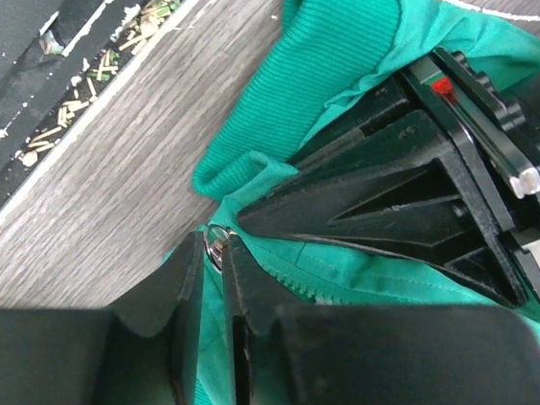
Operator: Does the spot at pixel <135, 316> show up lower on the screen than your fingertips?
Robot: Yes
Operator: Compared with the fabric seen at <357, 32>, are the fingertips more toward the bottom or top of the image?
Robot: Bottom
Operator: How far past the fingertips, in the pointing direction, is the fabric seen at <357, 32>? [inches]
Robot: 2.0 in
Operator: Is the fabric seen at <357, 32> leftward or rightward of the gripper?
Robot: Right
